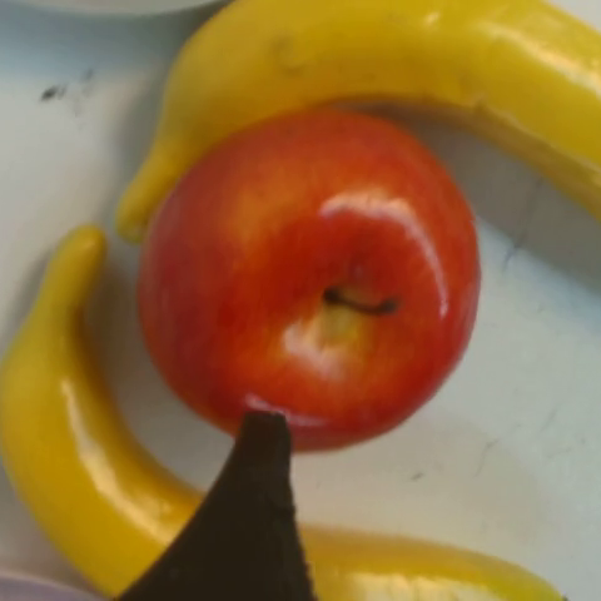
**Can you tell how far the apple seen at column 308, row 276 is from the camera (mm)? Leave out the unit.**
151

**For my lab report, what is the width of the apple seen at column 308, row 276 (mm)? Leave out the unit.**
75

